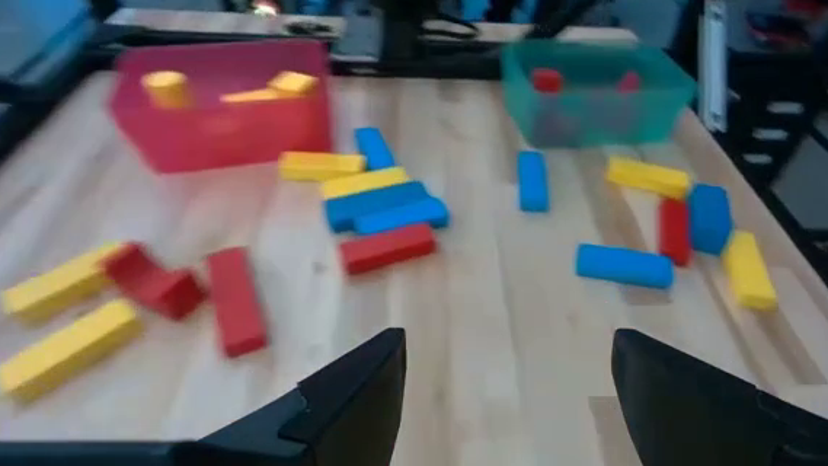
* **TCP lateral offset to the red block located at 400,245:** Left by 6.5 cm.
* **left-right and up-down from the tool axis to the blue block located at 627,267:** Right by 11.5 cm / down by 7.3 cm.
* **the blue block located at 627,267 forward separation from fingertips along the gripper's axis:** 25.5 cm.
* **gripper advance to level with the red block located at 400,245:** 26.0 cm.
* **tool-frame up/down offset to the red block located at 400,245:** Down by 5.6 cm.
